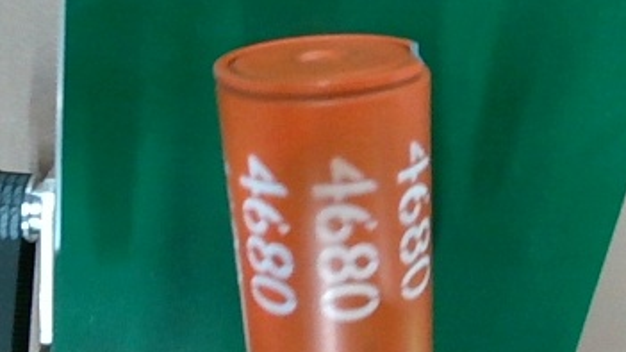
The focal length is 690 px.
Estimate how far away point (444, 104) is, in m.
0.171
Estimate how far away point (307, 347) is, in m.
0.144
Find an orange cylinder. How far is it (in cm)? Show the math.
Pixel: (327, 226)
Edges: (235, 243), (430, 222)
Size in pixels = sqrt((430 - 235)^2 + (243 - 222)^2) = 196 px
Physical size ≈ 4.2 cm
Distance = focal length * physical size / size in pixels = 690 * 4.2 / 196 = 14.8 cm
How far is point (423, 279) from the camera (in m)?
0.151
